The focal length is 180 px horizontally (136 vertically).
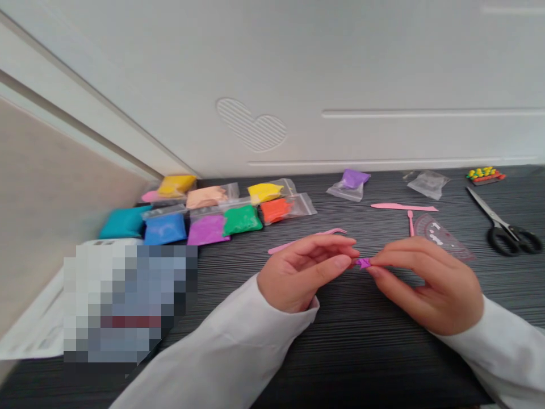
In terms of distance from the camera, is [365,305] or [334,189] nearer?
[365,305]

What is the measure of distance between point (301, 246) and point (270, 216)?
138 mm

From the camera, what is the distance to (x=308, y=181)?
326 mm

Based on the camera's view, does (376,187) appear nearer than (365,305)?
No

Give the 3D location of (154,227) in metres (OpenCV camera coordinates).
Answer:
(-0.152, 0.043, 0.321)

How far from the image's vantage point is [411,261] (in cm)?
10.0

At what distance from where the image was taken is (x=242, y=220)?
29.4 cm

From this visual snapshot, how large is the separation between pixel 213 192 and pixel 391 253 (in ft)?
0.982

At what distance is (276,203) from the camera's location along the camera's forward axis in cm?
30.7

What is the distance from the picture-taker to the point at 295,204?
0.980 ft

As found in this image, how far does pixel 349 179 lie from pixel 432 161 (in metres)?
0.166

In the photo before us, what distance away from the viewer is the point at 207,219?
0.329 m

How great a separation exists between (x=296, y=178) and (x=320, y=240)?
0.214m

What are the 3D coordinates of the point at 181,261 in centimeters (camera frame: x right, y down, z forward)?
(-11.5, 10.4, 30.3)

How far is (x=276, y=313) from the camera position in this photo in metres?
0.127

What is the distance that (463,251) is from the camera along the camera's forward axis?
0.173 metres

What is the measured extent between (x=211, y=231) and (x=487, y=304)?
326 mm

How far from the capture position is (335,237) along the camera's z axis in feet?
0.486

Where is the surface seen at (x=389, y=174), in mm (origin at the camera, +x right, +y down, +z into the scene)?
(215, -77, 292)

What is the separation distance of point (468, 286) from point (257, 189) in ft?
1.004
